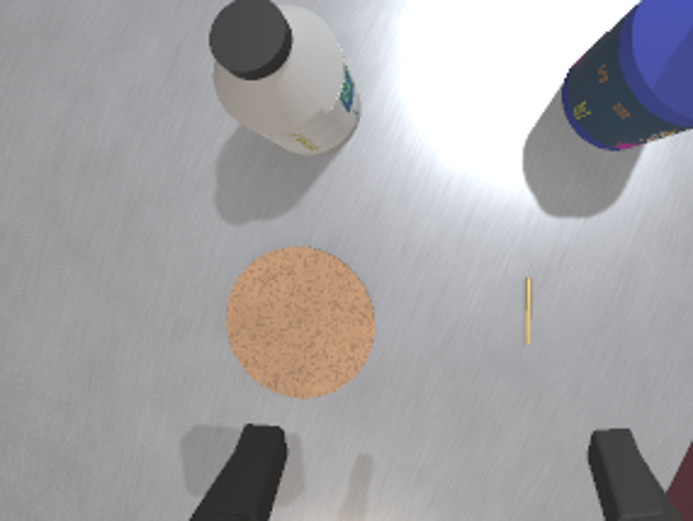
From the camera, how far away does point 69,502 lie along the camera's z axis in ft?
1.28

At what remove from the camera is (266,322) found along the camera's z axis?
0.35 m

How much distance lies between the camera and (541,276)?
337 millimetres

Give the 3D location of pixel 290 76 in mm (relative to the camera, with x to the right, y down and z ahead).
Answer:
(-24, -73, 217)

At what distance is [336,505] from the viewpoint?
0.36 metres

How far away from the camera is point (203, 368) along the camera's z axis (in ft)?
1.21

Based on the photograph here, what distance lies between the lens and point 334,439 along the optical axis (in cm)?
36.0

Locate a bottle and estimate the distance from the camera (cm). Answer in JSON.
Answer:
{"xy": [293, 79], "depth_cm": 21.9}

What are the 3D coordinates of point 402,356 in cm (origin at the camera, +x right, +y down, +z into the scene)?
(3.5, 6.1, 35.1)

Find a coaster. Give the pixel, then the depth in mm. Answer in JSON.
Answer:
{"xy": [300, 322], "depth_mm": 353}

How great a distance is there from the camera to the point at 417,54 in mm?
336

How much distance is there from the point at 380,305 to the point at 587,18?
9.20 inches

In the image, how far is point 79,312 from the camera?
0.38 metres
